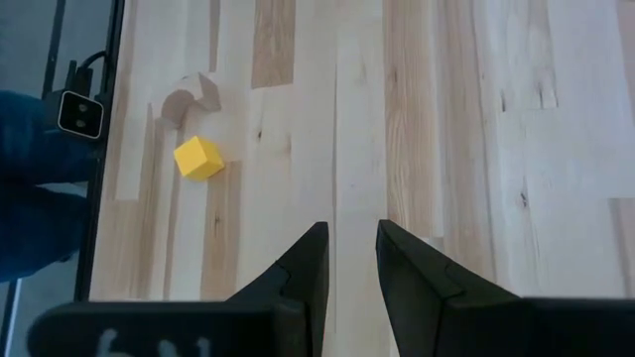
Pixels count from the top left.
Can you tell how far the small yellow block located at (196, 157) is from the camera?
~11.7 in.
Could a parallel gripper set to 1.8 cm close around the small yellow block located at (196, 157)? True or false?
False.
